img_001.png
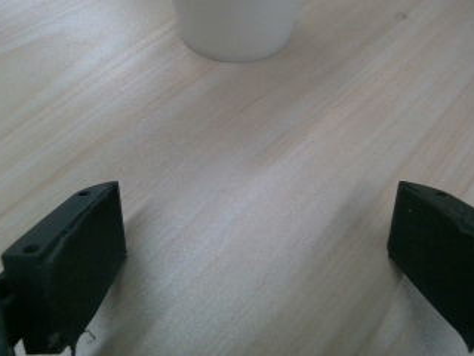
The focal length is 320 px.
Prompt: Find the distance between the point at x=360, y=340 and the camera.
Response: That's 89 mm.

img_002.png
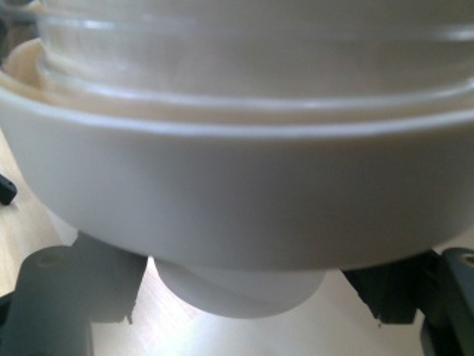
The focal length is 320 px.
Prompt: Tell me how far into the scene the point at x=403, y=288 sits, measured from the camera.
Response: 75 mm or so.

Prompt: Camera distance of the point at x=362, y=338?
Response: 217 mm.

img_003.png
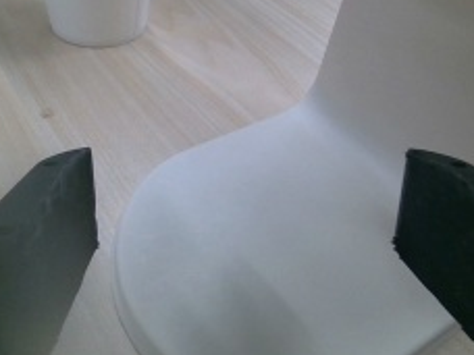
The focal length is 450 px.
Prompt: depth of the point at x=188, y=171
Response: I'd say 172 mm.

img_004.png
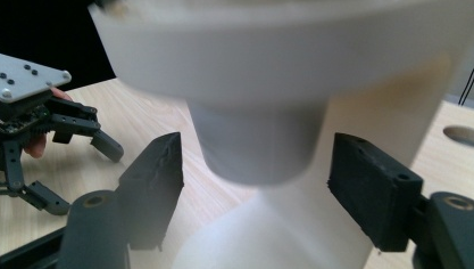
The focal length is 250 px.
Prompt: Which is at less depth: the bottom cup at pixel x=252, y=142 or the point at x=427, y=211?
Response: The point at x=427, y=211 is in front.

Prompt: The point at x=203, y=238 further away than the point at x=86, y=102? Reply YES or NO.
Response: NO

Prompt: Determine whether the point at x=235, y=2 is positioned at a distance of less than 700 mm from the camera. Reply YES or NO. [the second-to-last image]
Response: YES

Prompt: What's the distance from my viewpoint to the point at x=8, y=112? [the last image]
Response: 222 mm from the camera.

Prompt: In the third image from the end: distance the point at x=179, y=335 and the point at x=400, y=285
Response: Best guess: 159 mm.

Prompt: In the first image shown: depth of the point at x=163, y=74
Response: Its depth is about 140 mm.

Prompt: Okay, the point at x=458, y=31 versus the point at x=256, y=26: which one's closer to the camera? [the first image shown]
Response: Looks like the point at x=256, y=26.

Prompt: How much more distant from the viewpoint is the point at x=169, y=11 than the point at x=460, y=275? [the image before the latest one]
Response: I'd say 194 mm.

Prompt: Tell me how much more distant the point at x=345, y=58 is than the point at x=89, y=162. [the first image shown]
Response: The point at x=345, y=58 is farther by 29 mm.

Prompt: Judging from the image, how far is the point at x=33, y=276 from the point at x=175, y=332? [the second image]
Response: Around 161 mm.

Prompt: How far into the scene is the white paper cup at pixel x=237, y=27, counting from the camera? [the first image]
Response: I'd estimate 133 mm.

